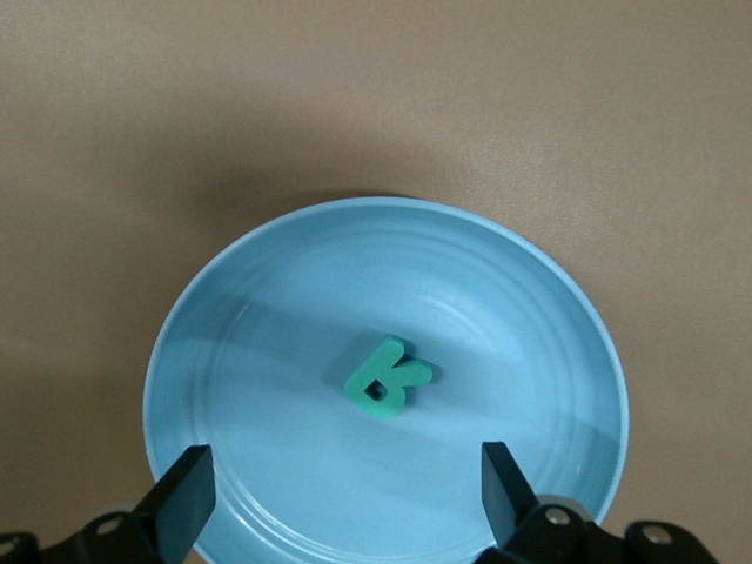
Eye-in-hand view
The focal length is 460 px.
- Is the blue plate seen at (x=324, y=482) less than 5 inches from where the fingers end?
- yes
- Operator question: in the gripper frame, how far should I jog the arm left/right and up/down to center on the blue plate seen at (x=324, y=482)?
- left: 0.5 inches, down: 1.5 inches
